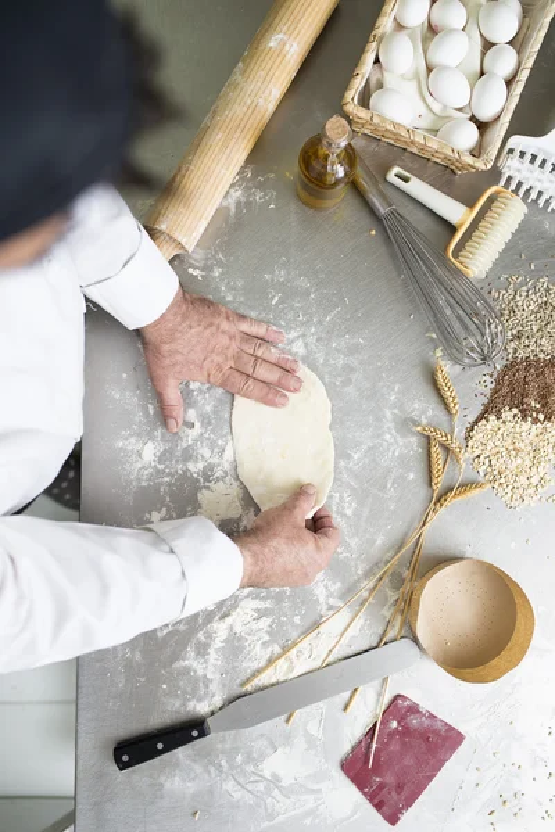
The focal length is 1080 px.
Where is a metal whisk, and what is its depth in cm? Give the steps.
Pixel: (437, 283)
Opposite edges: (360, 158), (490, 361)
Apparent size = √((490 − 360)² + (361 − 158)²) = 241 px
Actual size ≈ 27.3 cm
Depth = focal length × actual size / apparent size = 1080 × 27.3 / 241 = 122.3 cm
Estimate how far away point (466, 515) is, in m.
1.226
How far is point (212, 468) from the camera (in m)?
1.212
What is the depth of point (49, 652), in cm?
103.5
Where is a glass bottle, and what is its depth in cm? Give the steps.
Pixel: (326, 165)
Opposite edges: (314, 207), (340, 117)
Apparent size = √((340 − 314)² + (207 − 117)²) = 94 px
Actual size ≈ 10.2 cm
Depth = focal length × actual size / apparent size = 1080 × 10.2 / 94 = 117.2 cm
